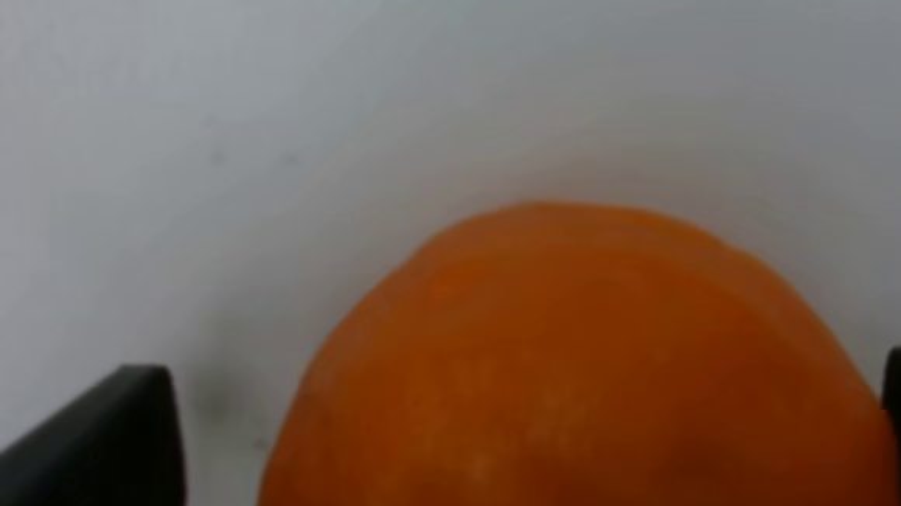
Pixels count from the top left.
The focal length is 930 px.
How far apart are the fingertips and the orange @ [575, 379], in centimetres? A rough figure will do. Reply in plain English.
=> That's about 4 centimetres.
